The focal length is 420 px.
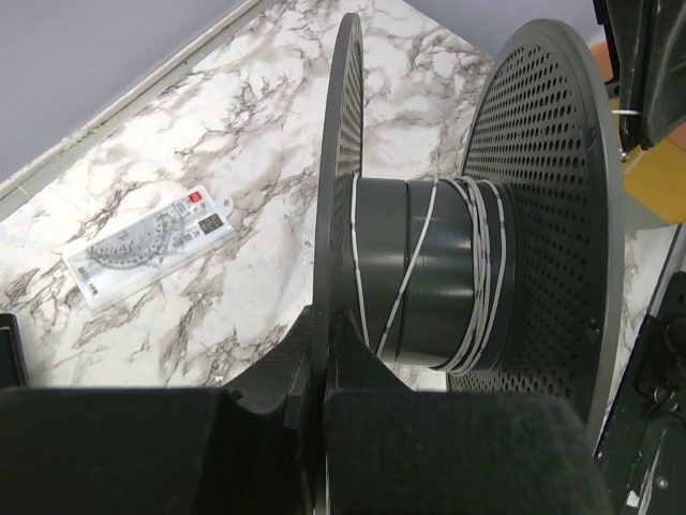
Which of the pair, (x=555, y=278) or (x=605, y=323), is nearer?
(x=605, y=323)

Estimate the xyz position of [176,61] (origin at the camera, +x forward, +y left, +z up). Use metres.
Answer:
(0.586, 0.240, 0.283)

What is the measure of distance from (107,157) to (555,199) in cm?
54.7

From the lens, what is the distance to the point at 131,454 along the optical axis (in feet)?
0.099

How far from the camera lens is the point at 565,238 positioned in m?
0.114

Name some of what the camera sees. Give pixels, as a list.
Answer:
- cable [479,267]

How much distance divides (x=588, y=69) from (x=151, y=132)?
547mm

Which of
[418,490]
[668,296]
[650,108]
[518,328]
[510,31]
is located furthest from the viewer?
[510,31]

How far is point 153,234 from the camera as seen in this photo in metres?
0.489

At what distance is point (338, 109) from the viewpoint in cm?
10.5

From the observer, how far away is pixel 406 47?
667 mm

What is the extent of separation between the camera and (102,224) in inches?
19.17

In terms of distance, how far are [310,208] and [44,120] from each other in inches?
12.91

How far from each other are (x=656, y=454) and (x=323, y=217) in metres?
0.594

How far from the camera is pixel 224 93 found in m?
0.579

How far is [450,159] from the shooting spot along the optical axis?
23.72 inches

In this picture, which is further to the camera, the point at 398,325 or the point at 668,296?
the point at 668,296

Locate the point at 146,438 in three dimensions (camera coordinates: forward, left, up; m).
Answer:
(0.031, 0.015, -0.013)
